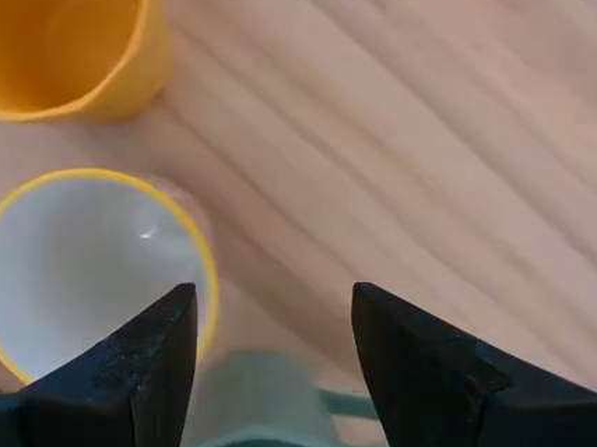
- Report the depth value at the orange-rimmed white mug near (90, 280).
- I'd estimate 0.165 meters.
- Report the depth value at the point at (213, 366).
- I'd estimate 0.260 meters.
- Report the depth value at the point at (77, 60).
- I'd estimate 0.228 meters.
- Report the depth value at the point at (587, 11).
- I'd estimate 0.261 meters.
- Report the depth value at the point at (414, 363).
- I'd estimate 0.079 meters.
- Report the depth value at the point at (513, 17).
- I'd estimate 0.257 meters.
